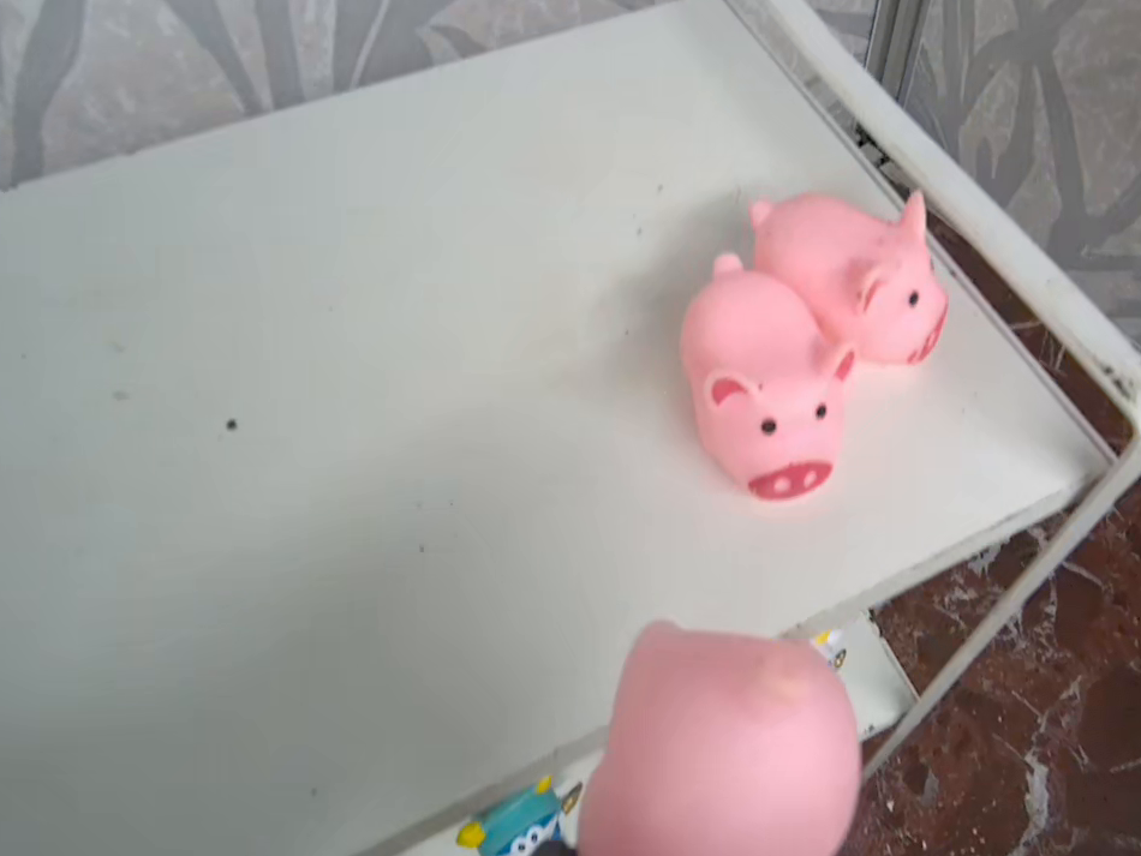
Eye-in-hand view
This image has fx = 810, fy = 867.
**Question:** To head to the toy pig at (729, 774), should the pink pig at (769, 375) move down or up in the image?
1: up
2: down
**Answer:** 2: down

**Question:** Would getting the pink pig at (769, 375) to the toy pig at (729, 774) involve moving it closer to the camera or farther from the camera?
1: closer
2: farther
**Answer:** 1: closer

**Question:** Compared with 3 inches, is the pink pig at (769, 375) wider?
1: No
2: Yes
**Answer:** 1: No

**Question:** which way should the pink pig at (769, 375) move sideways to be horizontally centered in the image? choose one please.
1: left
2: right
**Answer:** 1: left

